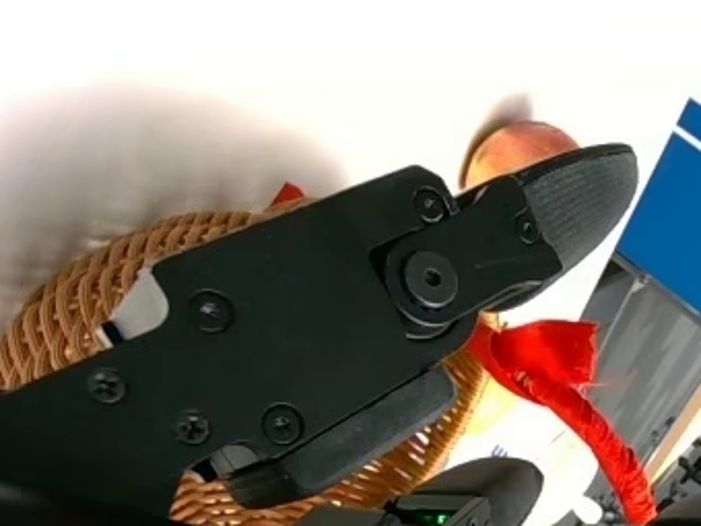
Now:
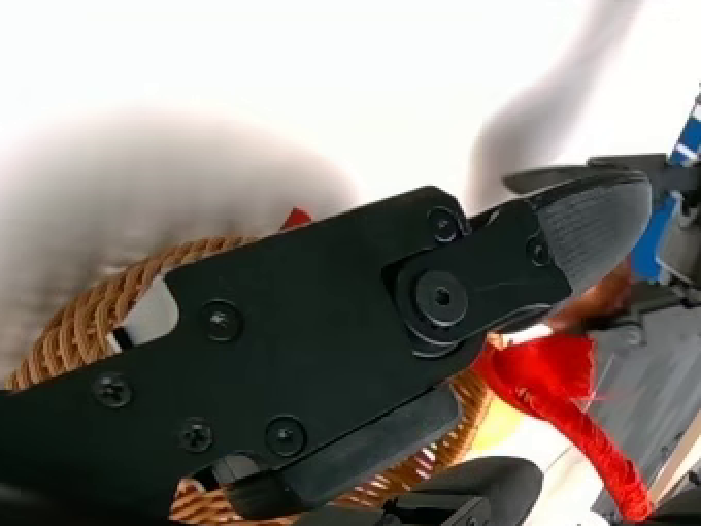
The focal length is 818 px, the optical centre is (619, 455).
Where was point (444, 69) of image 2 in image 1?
[440, 42]
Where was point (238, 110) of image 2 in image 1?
[227, 81]
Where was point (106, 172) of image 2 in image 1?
[89, 142]
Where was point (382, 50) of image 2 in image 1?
[377, 22]
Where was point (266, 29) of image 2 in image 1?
out of view
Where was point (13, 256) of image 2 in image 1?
out of view
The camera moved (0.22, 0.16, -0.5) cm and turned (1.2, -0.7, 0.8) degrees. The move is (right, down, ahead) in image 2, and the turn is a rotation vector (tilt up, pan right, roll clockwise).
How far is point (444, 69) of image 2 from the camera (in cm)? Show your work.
In image 1: (440, 42)
Lens distortion: small
Corrected for the turn = (440, 42) rotated by (-1.2, 0.7, -0.8) degrees = (447, 67)
Parallax in x = 447 − 444 = 3 px, too small to triangulate
Depth ≈ 34.5 cm
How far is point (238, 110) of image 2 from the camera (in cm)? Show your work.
In image 1: (227, 81)
Lens distortion: small
Corrected for the turn = (227, 81) rotated by (-1.2, 0.7, -0.8) degrees = (238, 109)
Parallax in y = 109 − 110 = -1 px, too small to triangulate
Depth ≈ 26.9 cm
